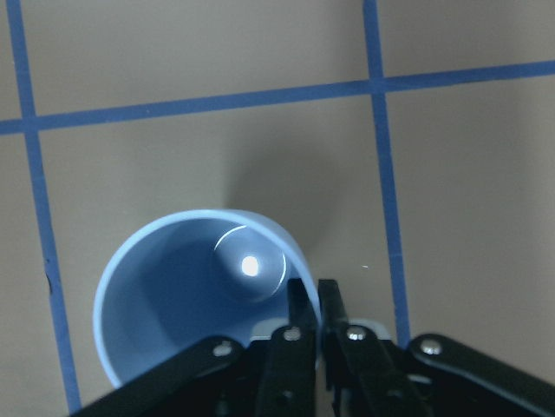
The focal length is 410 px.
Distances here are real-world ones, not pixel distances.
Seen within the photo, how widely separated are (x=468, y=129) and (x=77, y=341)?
31.0 centimetres

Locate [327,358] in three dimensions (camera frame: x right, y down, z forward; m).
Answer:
(0.013, 0.047, 0.126)

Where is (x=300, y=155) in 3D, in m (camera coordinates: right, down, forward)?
(0.011, -0.035, 0.278)

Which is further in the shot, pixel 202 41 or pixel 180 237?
pixel 202 41

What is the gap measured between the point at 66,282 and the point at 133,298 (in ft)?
0.46

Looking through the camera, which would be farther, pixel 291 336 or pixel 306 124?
pixel 306 124

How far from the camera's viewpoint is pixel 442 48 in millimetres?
274

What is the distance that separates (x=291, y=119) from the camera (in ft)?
0.91

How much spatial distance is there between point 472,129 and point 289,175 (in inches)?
5.08

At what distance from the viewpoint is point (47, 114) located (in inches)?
10.79

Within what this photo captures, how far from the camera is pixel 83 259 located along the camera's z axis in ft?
0.92

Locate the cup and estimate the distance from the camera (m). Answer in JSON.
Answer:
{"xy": [174, 294], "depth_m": 0.206}

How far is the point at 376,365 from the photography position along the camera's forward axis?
0.325ft

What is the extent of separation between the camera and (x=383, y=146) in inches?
10.94

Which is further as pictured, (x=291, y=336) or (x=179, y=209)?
(x=179, y=209)

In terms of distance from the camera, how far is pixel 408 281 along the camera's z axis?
11.20 inches

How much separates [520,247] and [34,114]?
347 mm

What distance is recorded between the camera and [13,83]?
0.27m
